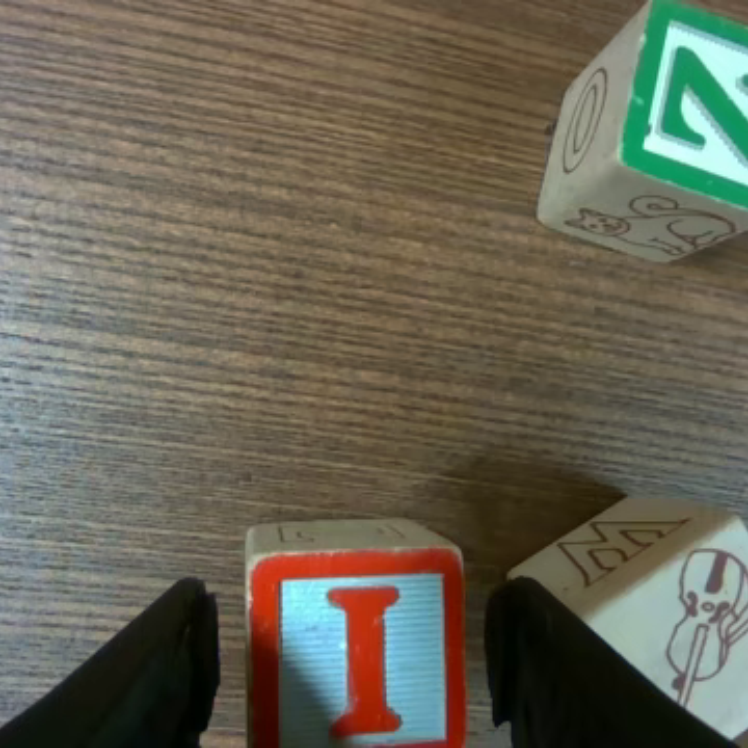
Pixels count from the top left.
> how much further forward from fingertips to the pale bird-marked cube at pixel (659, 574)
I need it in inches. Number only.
0.3
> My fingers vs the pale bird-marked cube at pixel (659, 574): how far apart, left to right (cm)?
right by 4.5
